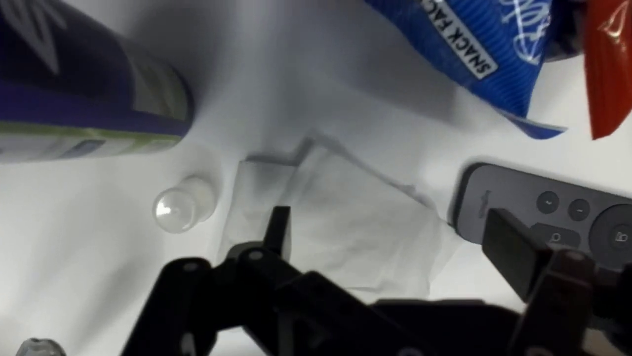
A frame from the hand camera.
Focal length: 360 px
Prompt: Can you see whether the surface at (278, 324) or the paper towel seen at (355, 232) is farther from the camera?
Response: the paper towel seen at (355, 232)

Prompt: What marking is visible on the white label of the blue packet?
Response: Dark capital letters beginning "SNACK FAC"

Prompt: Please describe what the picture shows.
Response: The picture shows a black gripper over a white surface holding a folded white sheet, a dark grey remote, a small clear object, a purple cylindrical container, and blue and red packets.

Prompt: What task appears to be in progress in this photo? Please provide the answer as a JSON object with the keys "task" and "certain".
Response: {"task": "a gripper is positioned over a tabletop of assorted items, possibly to pick one up", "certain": false}

